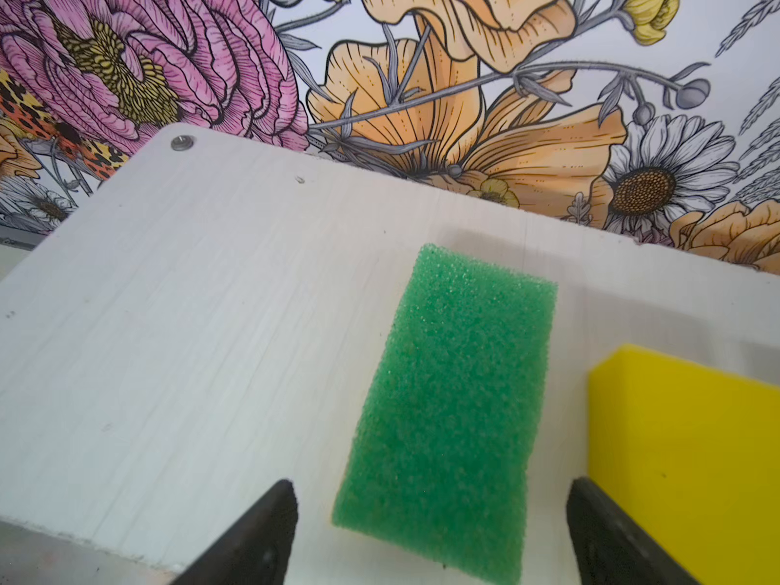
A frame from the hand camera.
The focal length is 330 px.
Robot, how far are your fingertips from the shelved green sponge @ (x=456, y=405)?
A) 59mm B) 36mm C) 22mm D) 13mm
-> B
